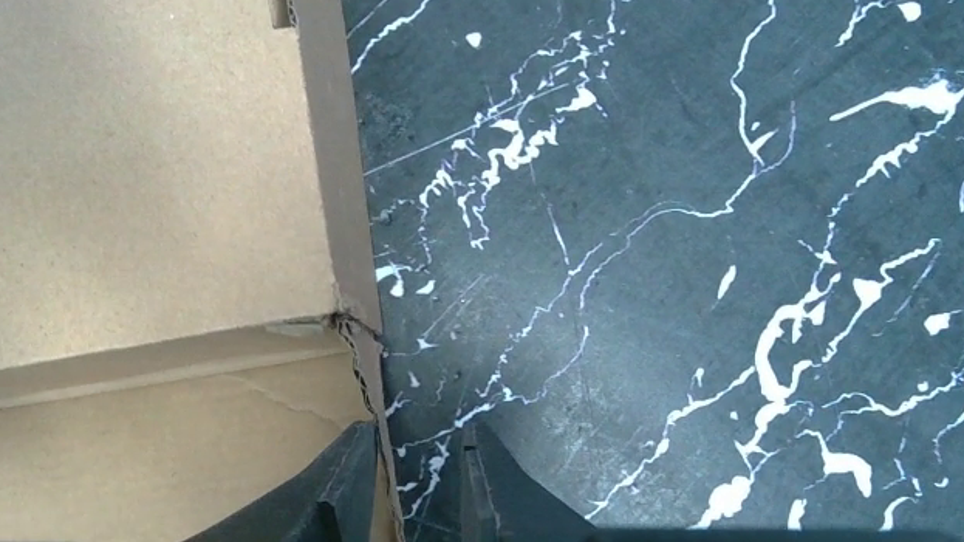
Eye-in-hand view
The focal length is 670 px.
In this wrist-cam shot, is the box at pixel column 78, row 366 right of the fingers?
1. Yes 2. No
2
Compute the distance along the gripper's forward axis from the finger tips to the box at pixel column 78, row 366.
12 mm.
